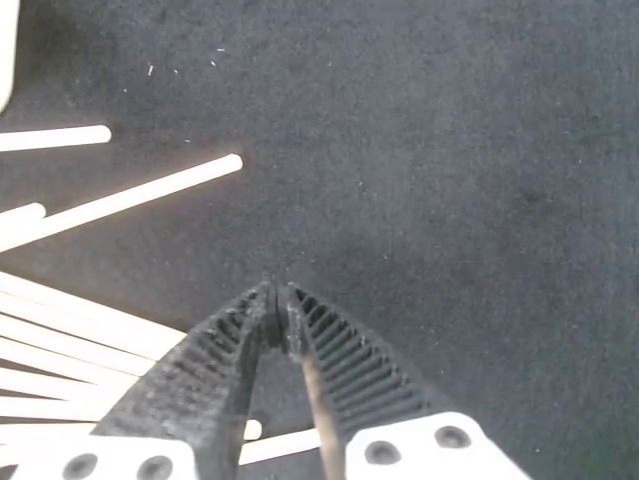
The distance between the camera and pixel (262, 308) comes out to 0.119 metres.
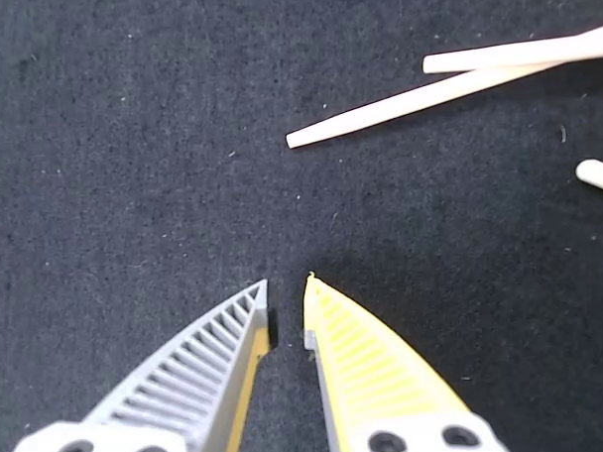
The distance between the camera and pixel (55, 399) comes out to 0.149 metres.
